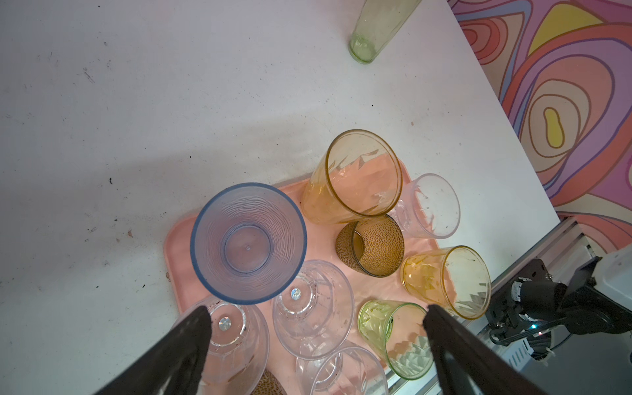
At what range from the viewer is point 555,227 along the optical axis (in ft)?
1.704

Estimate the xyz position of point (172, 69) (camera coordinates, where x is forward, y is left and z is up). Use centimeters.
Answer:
(31.9, 21.0, 16.8)

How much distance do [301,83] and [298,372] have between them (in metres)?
0.403

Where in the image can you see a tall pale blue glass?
[248,243]

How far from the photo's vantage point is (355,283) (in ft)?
1.077

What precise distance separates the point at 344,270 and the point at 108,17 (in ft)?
1.545

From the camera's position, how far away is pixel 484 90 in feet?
1.833

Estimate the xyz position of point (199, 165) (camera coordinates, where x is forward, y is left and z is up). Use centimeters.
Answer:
(30.0, 16.1, 3.7)

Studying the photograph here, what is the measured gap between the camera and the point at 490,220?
0.454m

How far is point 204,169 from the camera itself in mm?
301

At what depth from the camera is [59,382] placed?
0.213 m

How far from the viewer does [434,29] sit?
554 mm

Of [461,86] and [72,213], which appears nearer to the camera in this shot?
[72,213]

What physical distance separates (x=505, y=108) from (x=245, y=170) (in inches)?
28.20

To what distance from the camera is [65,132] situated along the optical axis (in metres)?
0.260

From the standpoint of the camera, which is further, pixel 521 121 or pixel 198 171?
pixel 521 121

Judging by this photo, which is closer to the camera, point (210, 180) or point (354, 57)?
point (210, 180)

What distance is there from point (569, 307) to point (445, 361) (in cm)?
42.2
